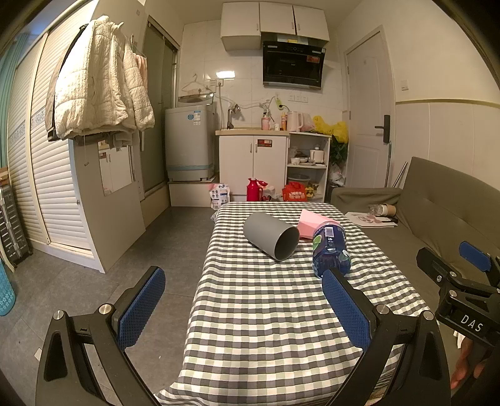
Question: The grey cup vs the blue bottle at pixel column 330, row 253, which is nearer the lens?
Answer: The blue bottle.

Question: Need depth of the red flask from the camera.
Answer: 170.1 cm.

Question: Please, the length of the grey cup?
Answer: 11.6 cm.

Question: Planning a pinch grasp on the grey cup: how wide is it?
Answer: 6.7 cm.

